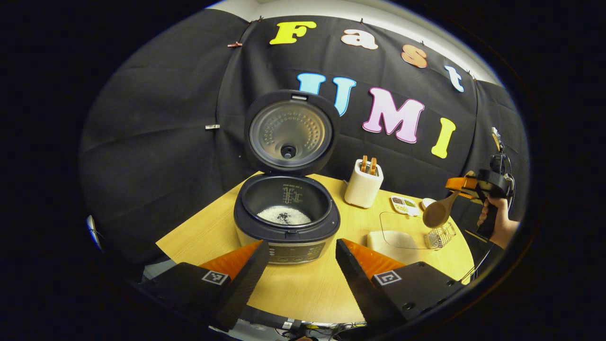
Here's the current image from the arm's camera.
Q: What's the camera's distance to point (309, 119)? Round it. Don't use digits.
A: thirteen inches
Q: what's the real distance point (277, 178) to point (309, 119)
Round it. Don't use digits.
A: eight inches
Q: Farther one, point (326, 270) or point (182, 113)?
A: point (182, 113)
Q: Camera distance of point (303, 257)? Round it. Don't use digits.
A: ten inches
Q: Guess how far point (368, 191) is from the lens. Round it. Don't use digits.
A: twenty-two inches
Q: Point (395, 96) is how far from the camera? Round it. Don't use digits.
A: twenty-five inches
Q: Work out how far point (395, 96) is from point (326, 270). Round it. Don't use digits.
A: thirty-seven inches
